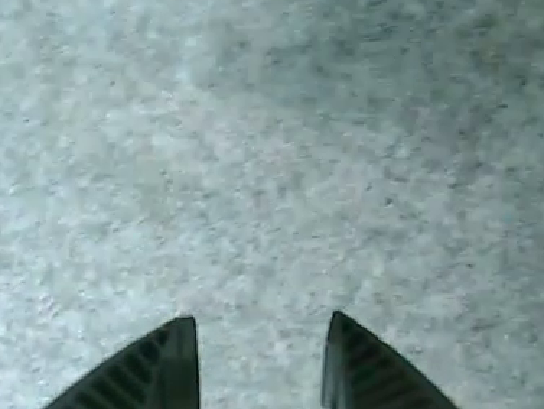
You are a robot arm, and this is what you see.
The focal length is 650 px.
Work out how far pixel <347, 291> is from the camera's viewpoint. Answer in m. Roughly 0.200 metres.
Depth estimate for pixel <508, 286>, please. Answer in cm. Close to 20.3 centimetres.
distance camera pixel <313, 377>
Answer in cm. Estimated at 20.8 centimetres.
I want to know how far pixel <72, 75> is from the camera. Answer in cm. Around 17.8 centimetres.
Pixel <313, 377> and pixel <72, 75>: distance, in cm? I get 11.8 centimetres.
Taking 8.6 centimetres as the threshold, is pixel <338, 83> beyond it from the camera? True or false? True
